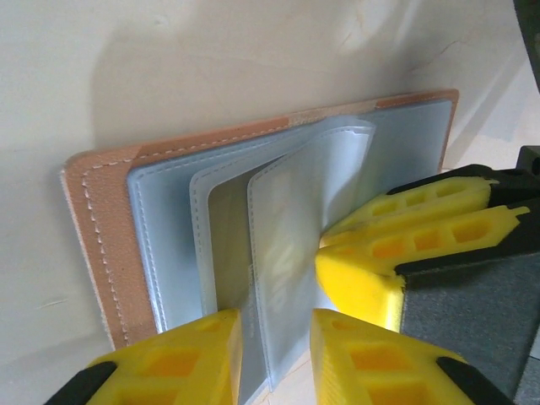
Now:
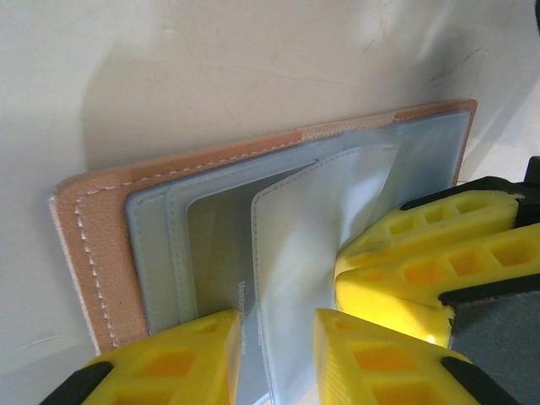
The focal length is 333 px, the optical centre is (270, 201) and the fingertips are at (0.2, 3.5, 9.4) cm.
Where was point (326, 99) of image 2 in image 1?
[309, 88]
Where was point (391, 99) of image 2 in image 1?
[372, 87]
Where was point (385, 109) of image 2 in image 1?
[366, 97]
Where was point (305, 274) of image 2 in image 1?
[294, 254]
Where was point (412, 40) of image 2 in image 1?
[387, 32]
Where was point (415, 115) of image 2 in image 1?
[397, 103]
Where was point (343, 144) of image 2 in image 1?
[327, 129]
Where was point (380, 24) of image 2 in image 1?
[357, 17]
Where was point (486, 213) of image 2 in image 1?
[460, 196]
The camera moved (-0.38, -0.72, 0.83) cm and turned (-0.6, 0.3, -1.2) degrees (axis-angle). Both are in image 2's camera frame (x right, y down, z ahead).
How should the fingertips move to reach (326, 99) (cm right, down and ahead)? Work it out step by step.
Same point in image 1: (309, 88)
Lens distortion: small, but the point shifts too little to triangulate reliably
Depth: about 9.2 cm
Right of the camera = (x - centre x) * depth / focal length = (326 - 270) * 9.2 / 333 = 1.5 cm
Down from the camera = (y - centre y) * depth / focal length = (99 - 201) * 9.2 / 333 = -2.8 cm
Offset = (right, down, depth) - fingertips = (1.5, -2.8, 9.2) - (0.2, 3.5, 9.4) = (1.3, -6.3, -0.2) cm
Between the fingers? no
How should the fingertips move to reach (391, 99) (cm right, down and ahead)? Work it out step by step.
Same point in image 1: (372, 87)
Lens distortion: small
Without the rotation = (372, 87) rotated by (0.6, -0.3, 1.2) degrees = (373, 85)
Parallax in x = 373 - 391 = -18 px
Pixels from centre = 373 - 270 = 103 px
Depth = (focal length * move right - pixels from centre * move ahead) / parallax = (333 * (-0.38) - 103 * 0.83) / (-18) = (-126.54 - 85.49) / (-18) = -212.03 / (-18) = 11.8 cm
Right of the camera = (x - centre x) * depth / focal length = (391 - 270) * 11.8 / 333 = 4.3 cm
Down from the camera = (y - centre y) * depth / focal length = (99 - 201) * 11.8 / 333 = -3.6 cm
Offset = (right, down, depth) - fingertips = (4.3, -3.6, 11.8) - (0.2, 3.5, 9.4) = (4.1, -7.1, 2.4) cm
Between the fingers? no
